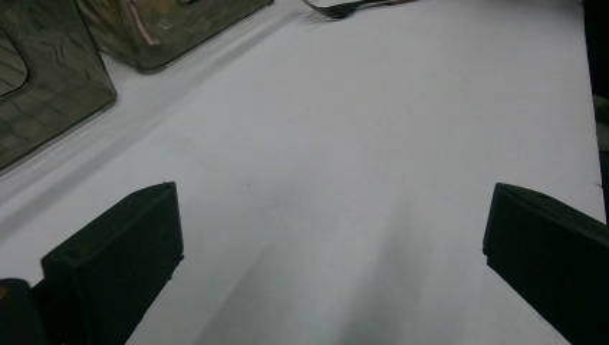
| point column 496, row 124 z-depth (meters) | 0.201 |
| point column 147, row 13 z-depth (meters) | 0.176 |
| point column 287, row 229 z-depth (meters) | 0.140 |
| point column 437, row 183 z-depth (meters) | 0.165 |
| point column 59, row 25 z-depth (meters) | 0.137 |
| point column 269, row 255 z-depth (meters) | 0.131 |
